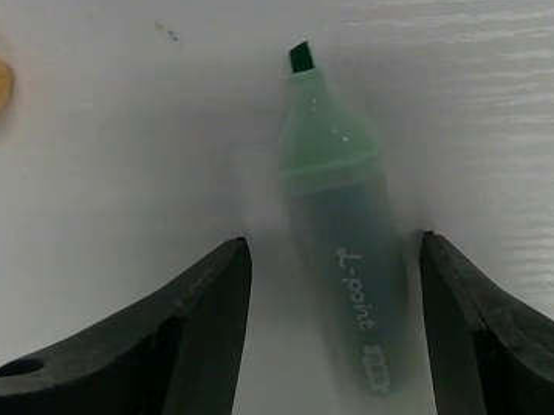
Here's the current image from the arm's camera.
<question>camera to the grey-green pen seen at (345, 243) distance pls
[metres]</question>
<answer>Close to 0.145 m.</answer>
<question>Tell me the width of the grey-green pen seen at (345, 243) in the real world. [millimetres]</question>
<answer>24 mm</answer>
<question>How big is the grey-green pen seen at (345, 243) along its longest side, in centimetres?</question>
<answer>That's around 9.2 cm.</answer>
